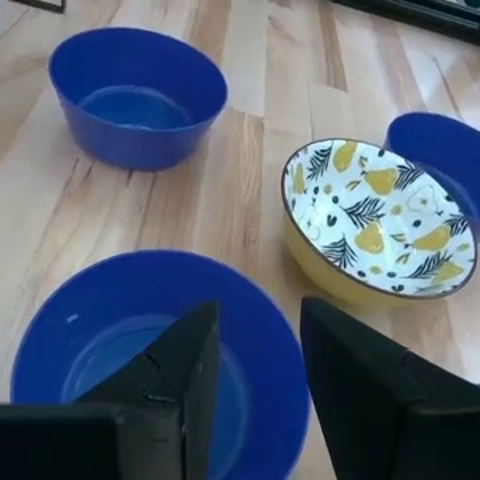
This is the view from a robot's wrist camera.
<question>Which way along the image's horizontal axis does the patterned bowl at <376, 228> need to go to meet the blue bowl at <139, 86>? Pick left or right.
1) left
2) right</question>
<answer>1</answer>
<question>Gripper should back off from the blue bowl at <139, 86>. Down or up in the image?
1) up
2) down</question>
<answer>2</answer>
<question>If the patterned bowl at <376, 228> is your reference, is the blue bowl at <139, 86> up or down in this image?
1) down
2) up</question>
<answer>2</answer>
